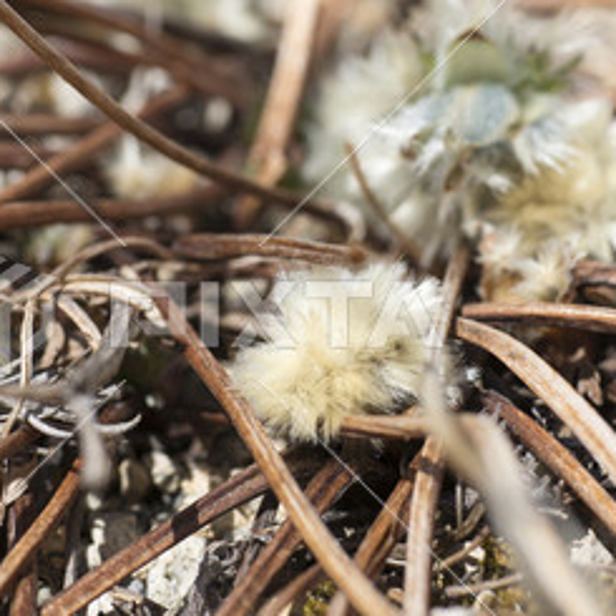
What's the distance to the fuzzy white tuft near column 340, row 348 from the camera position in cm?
~6.9cm

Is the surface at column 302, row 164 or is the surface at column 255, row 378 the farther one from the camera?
the surface at column 302, row 164

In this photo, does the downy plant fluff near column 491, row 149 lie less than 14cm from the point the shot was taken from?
yes

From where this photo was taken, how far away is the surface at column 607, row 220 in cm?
~7.9cm

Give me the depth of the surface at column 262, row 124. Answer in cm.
~9.7cm

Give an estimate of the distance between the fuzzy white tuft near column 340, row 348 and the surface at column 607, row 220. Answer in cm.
~2.2cm

